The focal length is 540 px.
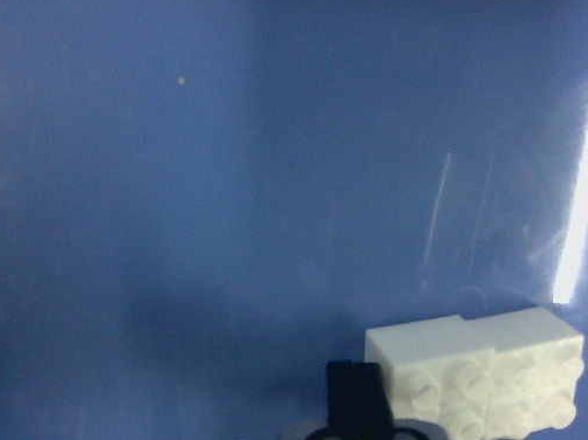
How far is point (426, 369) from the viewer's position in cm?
14.7

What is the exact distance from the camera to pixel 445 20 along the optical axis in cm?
13.7

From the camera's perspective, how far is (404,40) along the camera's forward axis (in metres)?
0.136

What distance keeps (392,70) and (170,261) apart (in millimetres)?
75

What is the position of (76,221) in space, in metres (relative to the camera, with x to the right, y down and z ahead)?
(-0.051, 0.000, 0.129)

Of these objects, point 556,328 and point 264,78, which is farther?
point 556,328

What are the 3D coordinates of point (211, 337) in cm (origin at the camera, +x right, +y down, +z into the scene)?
(-2.2, 3.2, 14.9)

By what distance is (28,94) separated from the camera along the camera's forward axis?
0.117 metres

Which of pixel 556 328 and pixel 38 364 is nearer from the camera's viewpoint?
pixel 38 364

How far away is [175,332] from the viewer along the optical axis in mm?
145

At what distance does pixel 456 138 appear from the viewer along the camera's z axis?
0.489ft

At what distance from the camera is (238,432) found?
0.161m

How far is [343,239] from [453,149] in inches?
1.58

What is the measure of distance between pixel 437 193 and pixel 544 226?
41 mm

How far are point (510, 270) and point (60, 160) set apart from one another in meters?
0.133

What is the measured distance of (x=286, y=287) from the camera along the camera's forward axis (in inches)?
5.90

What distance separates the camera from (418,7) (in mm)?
134

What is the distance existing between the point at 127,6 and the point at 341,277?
8.8 cm

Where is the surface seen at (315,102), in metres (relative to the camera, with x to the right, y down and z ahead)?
(0.005, -0.030, 0.135)

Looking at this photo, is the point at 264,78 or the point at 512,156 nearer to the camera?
the point at 264,78

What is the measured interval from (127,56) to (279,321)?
79 mm
